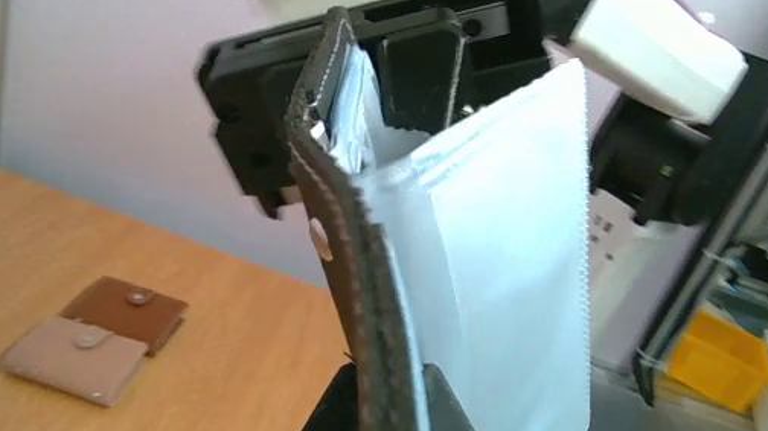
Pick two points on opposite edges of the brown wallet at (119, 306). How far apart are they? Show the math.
Physical span ≈ 11.0 cm
Endpoints: (84, 291), (174, 331)
Span in the image = √((174 − 84)² + (331 − 291)²) = 98 px
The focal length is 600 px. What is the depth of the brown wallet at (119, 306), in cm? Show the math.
Distance = focal length × physical span / span in the image = 600 × 11.0 / 98 = 67.3 cm
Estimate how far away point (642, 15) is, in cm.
31.6
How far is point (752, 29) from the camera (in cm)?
69.7
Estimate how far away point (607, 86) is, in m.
0.716
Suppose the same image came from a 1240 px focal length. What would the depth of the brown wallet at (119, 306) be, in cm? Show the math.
Distance = focal length × physical span / span in the image = 1240 × 11.0 / 98 = 139.2 cm
